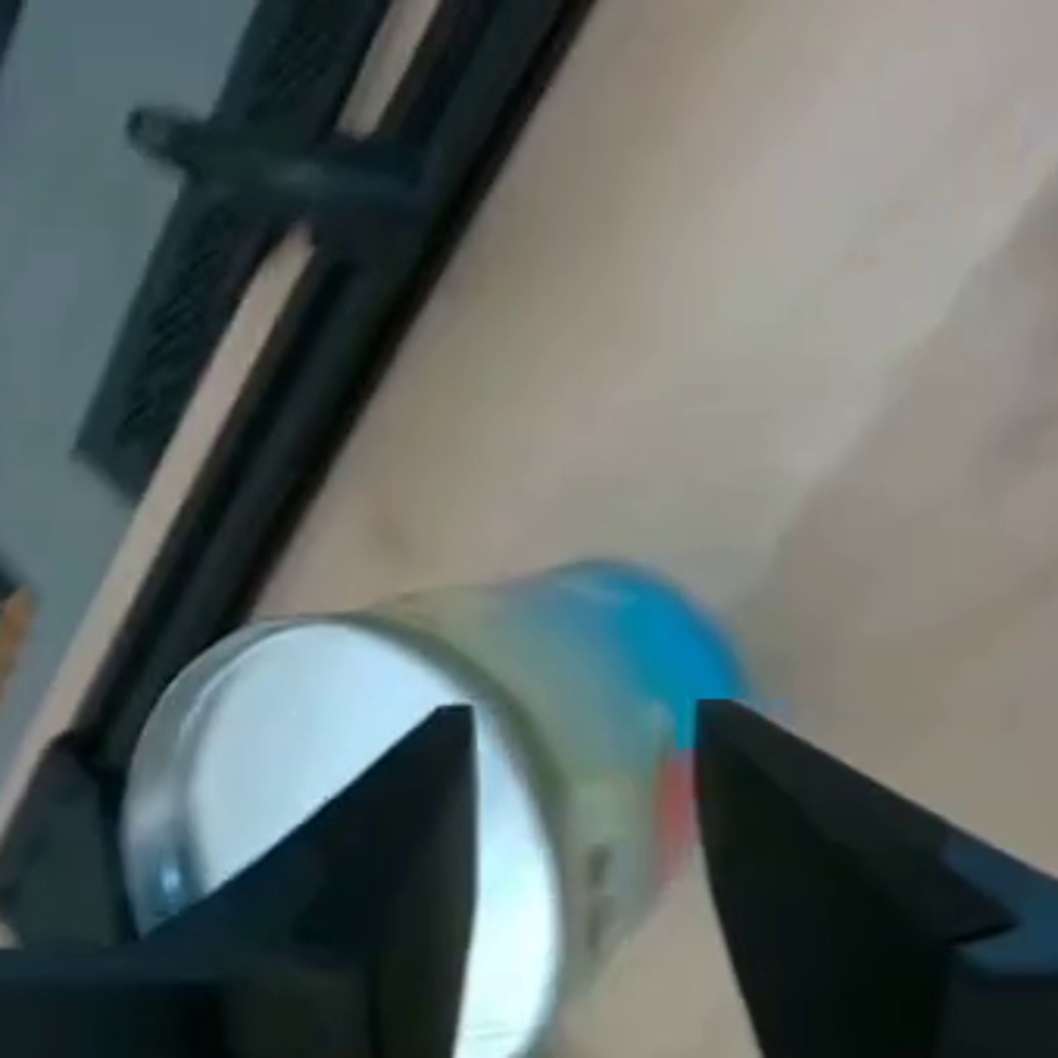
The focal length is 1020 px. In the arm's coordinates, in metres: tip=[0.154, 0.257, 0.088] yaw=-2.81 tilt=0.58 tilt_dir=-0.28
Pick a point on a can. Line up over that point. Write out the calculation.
Can: at (304, 759)
Going straight down, the gripper lands at: (792, 653)
Gap right in the picture ≈ -0.052 m
Gap up in the picture ≈ -0.010 m
Picture right, in the arm's axes = (cos(yaw), sin(yaw)) = (cos(-2.81), sin(-2.81)) = (-0.946, -0.326)
Picture up, in the arm's axes = (-sin(yaw), cos(yaw)) = (0.326, -0.946)
Move = gap right * picture right + gap up * picture up = -0.052 * (-0.946, -0.326) + (-0.010) * (0.326, -0.946) = (0.046, 0.026) m
New position = tip + move = (0.154, 0.257) + (0.046, 0.026) = (0.200, 0.283) m
Length of the move = sqrt(0.046^2 + 0.026^2) = 0.053 m
Already lined up (within 0.02 m)? 0.053 >= 0.02, so no
